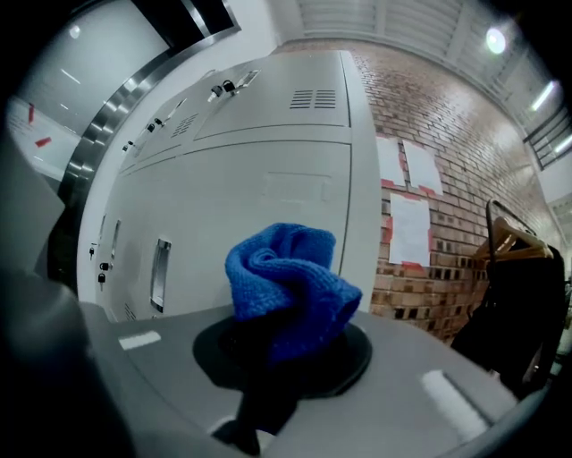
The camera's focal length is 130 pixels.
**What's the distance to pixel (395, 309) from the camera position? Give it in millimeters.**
404 mm

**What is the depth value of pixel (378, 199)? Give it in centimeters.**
10.9 cm

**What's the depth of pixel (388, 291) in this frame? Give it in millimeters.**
427 mm

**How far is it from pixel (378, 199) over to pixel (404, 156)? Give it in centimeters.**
74.2 cm

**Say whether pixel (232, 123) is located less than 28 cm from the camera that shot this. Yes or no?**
yes

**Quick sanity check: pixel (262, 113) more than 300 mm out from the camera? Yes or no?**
no

